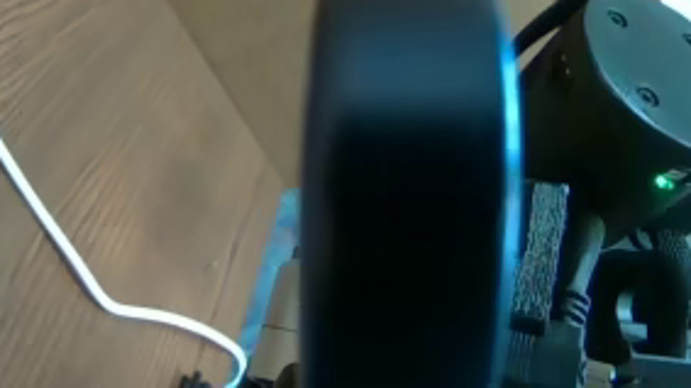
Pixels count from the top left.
**Question:** Tell me if the spot at (x=111, y=93) is farther away than the spot at (x=47, y=364). Answer yes or no.
**Answer:** Yes.

**Question:** What's the z-distance of the spot at (x=174, y=384) from the camera? (Unit: inches)
**Answer:** 29.2 in.

**Question:** Which is more close to camera, the spot at (x=208, y=167) or the spot at (x=484, y=106)?
**Answer:** The spot at (x=484, y=106).

**Question:** I'm trying to figure out how much farther back the spot at (x=147, y=96) is than the spot at (x=570, y=215). Any idea? (Unit: inches)
**Answer:** 24.8 in.

**Question:** The spot at (x=111, y=93) to the spot at (x=47, y=364), how far? (Unit: inches)
**Answer:** 11.7 in.

